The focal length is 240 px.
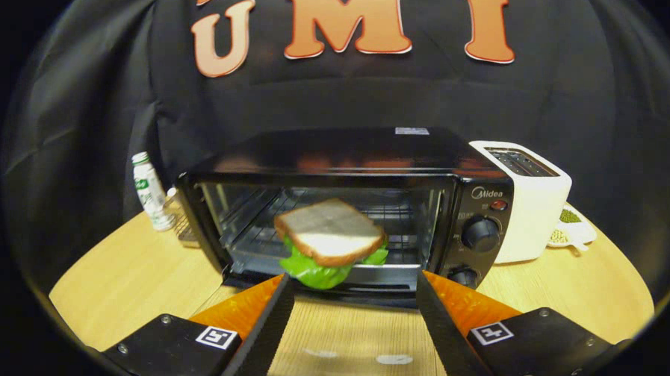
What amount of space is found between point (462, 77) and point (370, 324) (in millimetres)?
633

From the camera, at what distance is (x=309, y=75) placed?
58.9 cm

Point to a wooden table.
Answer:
(134,272)

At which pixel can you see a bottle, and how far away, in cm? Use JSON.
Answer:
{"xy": [149, 189], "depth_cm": 37.8}

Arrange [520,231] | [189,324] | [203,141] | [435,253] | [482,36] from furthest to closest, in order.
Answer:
1. [203,141]
2. [482,36]
3. [520,231]
4. [435,253]
5. [189,324]

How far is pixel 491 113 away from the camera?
0.524 meters

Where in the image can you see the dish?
(571, 232)

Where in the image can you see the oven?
[335,154]

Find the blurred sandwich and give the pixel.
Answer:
[331,242]

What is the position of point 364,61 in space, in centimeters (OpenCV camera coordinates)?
(7.1, -36.8, 54.0)

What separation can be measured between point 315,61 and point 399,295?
24.68 inches

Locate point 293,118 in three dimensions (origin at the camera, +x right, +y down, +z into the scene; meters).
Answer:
(-0.120, -0.224, 0.656)

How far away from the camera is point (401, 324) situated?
218mm

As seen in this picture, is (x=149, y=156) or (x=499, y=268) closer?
(x=499, y=268)

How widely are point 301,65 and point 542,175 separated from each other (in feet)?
2.035

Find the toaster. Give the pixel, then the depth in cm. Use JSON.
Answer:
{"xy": [531, 197], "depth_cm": 22.2}

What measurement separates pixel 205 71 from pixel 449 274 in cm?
89.1

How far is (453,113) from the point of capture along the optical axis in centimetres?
55.1

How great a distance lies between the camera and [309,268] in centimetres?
22.0

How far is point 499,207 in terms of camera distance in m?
0.160

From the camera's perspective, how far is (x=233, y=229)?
0.278 meters

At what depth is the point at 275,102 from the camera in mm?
647

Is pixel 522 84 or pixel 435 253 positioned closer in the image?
pixel 435 253
